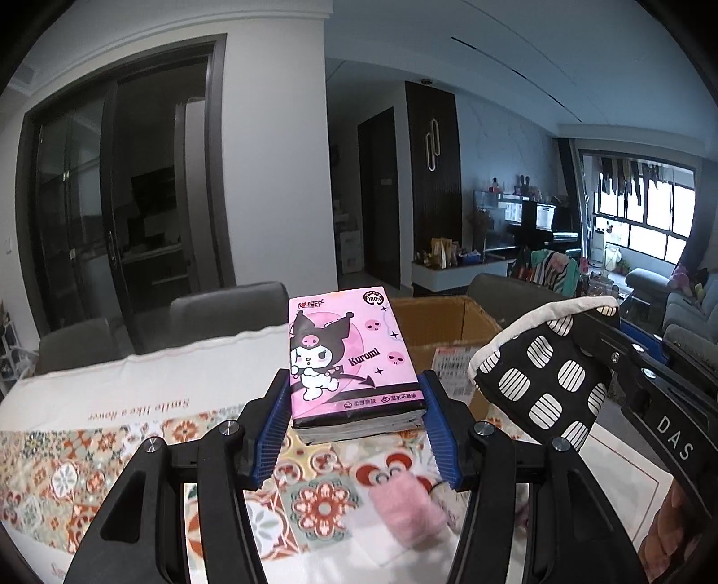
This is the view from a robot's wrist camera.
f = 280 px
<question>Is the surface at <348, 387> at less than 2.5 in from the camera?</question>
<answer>No</answer>
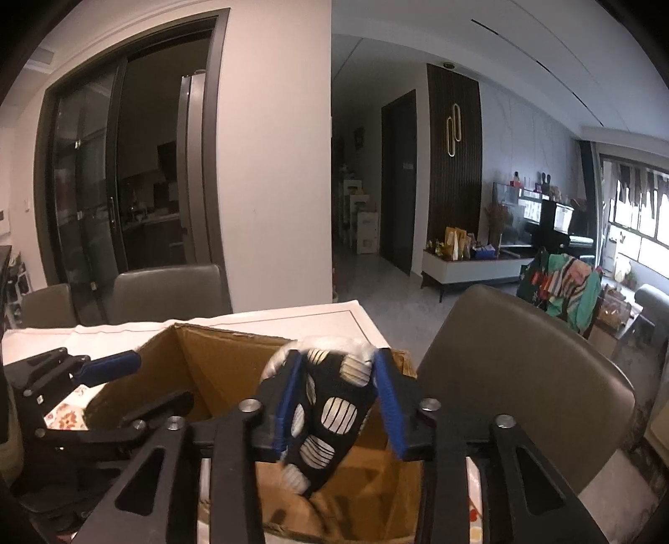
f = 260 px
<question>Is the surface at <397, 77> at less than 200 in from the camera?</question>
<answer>Yes</answer>
